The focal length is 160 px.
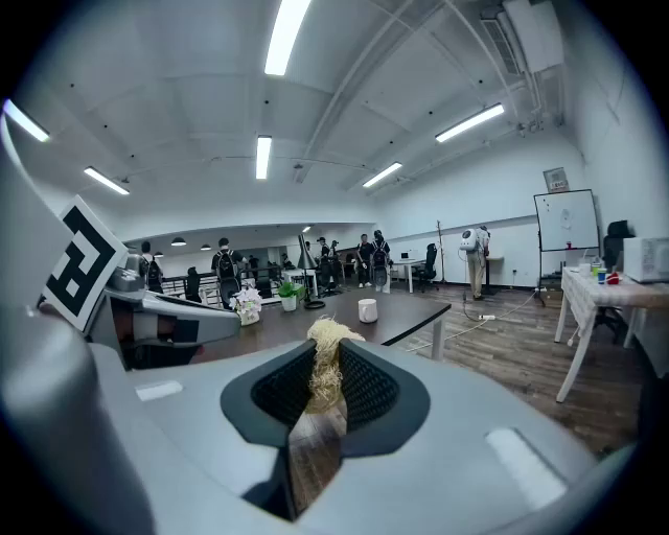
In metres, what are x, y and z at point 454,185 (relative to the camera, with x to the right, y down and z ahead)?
(2.805, -1.803, 2.914)

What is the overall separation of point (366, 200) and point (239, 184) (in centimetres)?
387.0

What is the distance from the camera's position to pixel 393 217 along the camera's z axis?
468.7 cm

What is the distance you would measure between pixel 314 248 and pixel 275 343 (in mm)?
4896

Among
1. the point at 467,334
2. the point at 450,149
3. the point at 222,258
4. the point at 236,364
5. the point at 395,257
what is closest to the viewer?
the point at 236,364

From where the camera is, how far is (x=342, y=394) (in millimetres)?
98

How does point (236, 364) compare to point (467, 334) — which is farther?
point (467, 334)

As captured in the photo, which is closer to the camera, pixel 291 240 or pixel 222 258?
pixel 222 258

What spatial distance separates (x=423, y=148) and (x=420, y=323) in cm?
392.4

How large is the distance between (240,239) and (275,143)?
288.4 cm

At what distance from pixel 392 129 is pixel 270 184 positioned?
317.3cm

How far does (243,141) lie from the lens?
93.98 inches

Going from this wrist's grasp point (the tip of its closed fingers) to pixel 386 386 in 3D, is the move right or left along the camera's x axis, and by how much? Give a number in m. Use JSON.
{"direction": "right", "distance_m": 0.031}

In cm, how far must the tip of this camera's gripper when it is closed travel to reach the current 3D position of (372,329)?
56.8

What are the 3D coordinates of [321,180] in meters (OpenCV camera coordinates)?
(-0.331, -2.475, 4.390)

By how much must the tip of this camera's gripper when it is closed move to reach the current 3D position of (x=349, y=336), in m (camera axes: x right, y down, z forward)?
(0.019, 0.000, 0.001)

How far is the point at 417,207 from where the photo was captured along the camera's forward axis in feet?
12.809

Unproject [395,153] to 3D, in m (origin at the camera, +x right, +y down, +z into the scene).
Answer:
(1.413, -2.479, 2.999)

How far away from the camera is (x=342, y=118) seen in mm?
2186

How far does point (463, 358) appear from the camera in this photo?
42.63 inches

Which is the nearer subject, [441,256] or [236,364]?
[236,364]

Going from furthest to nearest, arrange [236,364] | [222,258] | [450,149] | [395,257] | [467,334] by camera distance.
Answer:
[395,257], [450,149], [222,258], [467,334], [236,364]

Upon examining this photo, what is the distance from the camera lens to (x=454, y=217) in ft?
10.128

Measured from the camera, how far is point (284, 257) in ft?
16.162

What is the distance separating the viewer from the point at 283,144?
2738 millimetres

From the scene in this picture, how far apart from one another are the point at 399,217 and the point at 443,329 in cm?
438.2

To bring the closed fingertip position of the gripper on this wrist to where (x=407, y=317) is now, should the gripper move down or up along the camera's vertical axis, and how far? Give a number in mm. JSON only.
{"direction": "down", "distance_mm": 194}
